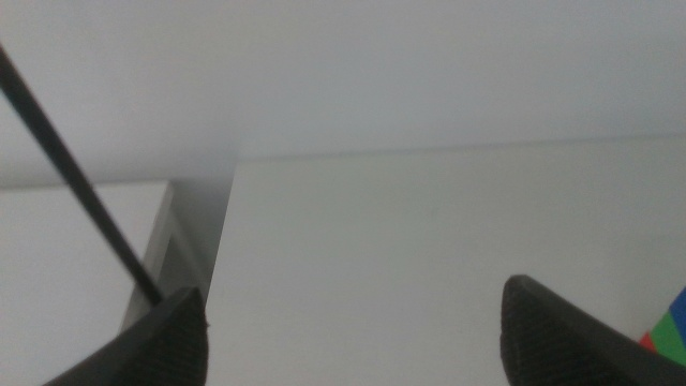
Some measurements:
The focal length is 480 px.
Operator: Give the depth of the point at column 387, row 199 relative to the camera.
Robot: 26.1 inches
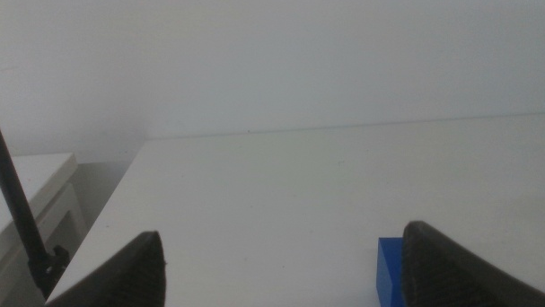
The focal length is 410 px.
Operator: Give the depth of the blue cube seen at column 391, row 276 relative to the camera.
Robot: 11.3 inches
